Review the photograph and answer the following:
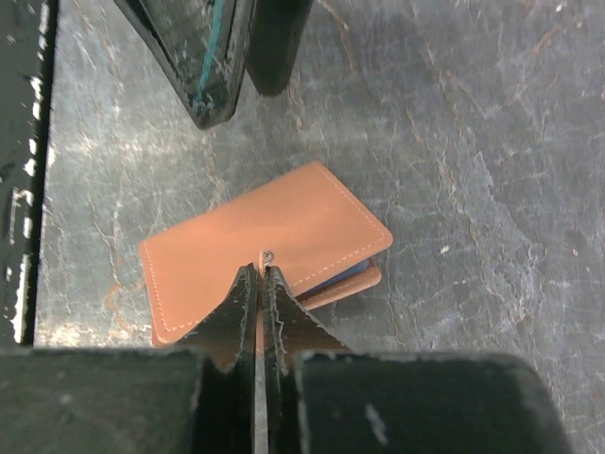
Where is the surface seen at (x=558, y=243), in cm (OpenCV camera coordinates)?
(14.4, 0.9, 24.3)

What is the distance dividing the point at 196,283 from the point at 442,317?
13.8 cm

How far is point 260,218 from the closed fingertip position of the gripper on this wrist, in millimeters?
53

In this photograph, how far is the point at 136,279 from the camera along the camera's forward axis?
215mm

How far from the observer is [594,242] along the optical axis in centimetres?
24.6

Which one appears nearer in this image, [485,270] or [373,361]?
[373,361]

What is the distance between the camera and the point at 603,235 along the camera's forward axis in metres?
0.247

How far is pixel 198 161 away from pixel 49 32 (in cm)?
11.7

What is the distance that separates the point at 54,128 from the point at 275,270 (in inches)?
6.72

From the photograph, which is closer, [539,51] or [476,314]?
[476,314]

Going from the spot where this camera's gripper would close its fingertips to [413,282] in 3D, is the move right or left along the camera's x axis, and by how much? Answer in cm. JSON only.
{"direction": "right", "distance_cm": 7.6}

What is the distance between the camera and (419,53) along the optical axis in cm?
24.7

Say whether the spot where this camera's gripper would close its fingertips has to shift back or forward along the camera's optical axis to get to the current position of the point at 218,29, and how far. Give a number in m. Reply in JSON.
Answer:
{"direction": "back", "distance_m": 0.035}

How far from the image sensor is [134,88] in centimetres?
22.6

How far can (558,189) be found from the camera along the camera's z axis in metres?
0.247

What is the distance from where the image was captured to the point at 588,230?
246 mm

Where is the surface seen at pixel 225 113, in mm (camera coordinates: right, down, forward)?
(-24, -36, 126)

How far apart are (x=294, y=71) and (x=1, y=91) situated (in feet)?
0.552

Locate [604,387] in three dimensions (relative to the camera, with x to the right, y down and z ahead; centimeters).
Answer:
(16.4, 8.7, 23.7)

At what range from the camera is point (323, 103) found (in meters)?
0.238

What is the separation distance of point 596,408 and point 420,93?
0.650 ft

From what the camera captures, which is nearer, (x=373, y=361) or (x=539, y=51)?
(x=373, y=361)

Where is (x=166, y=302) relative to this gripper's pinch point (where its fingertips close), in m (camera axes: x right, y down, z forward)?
(-0.041, 0.014, 0.015)

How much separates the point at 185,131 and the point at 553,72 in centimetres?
21.9

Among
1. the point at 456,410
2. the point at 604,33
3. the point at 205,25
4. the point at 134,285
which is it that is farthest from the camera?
the point at 604,33

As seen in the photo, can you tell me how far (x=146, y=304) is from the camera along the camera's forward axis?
0.214 meters

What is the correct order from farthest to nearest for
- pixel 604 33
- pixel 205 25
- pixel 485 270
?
pixel 604 33, pixel 485 270, pixel 205 25
